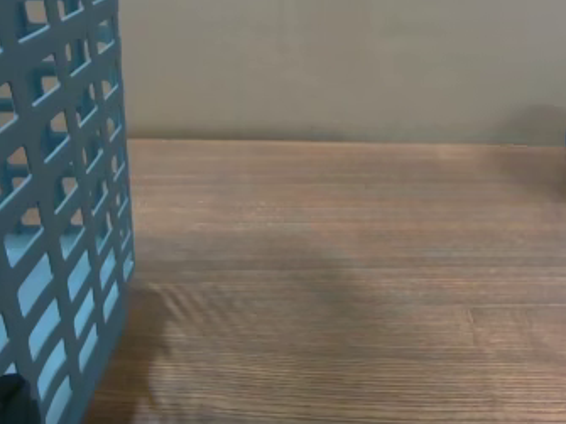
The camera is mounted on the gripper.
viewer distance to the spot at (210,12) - 59 centimetres
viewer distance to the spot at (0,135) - 18 centimetres
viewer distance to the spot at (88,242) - 27 centimetres
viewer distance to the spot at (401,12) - 56 centimetres
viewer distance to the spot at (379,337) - 35 centimetres
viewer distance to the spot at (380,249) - 44 centimetres
